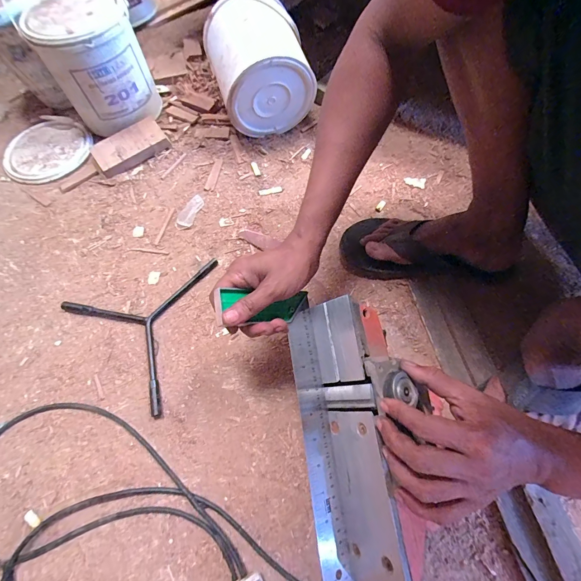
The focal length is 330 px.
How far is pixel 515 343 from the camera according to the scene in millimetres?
517

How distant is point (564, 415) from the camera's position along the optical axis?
0.409 metres

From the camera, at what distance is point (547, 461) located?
0.286 meters

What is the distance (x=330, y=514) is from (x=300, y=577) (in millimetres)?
107

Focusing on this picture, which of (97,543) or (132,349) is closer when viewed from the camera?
(97,543)

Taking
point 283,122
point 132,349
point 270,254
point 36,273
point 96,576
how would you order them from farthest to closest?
point 283,122 → point 36,273 → point 132,349 → point 96,576 → point 270,254

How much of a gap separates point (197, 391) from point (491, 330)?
45.7 centimetres

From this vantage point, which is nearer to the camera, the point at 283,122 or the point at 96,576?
the point at 96,576

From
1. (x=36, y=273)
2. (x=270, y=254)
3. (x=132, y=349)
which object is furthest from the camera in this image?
(x=36, y=273)

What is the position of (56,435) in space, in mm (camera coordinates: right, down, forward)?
(-322, 198, 452)

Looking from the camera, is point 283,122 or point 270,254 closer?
point 270,254

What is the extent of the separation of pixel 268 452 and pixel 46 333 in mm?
392

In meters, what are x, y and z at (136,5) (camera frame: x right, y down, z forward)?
(-0.424, -0.784, 0.849)

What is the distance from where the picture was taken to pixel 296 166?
664 millimetres

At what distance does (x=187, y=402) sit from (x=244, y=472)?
0.121m

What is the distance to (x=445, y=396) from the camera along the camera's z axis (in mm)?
321

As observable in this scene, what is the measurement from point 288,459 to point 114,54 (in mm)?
732

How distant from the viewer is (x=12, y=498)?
1.387 ft

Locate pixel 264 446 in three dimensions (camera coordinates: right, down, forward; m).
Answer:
(-0.036, 0.206, 0.445)

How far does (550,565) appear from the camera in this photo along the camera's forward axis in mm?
378

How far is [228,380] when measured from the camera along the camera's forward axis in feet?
1.576

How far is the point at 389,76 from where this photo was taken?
1.087 ft

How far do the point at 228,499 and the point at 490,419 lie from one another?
1.042 ft
